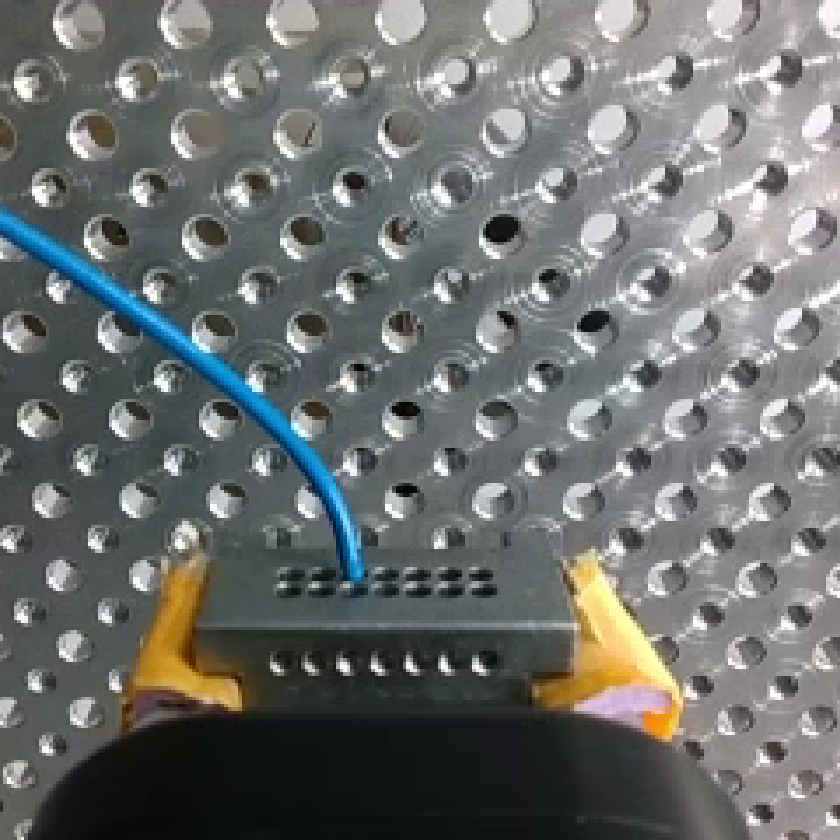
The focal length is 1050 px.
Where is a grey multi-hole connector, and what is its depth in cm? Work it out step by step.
Location: (432, 635)
Opposite edges: (197, 630), (575, 626)
Span in pixels = √((575 − 197)² + (630 − 626)²) = 378 px
Actual span ≈ 4.1 cm
Distance = focal length × actual span ÷ span in pixels = 1050 × 4.1 ÷ 378 = 11.4 cm
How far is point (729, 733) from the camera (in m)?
0.261
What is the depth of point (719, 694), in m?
0.256
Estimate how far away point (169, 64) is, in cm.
20.0
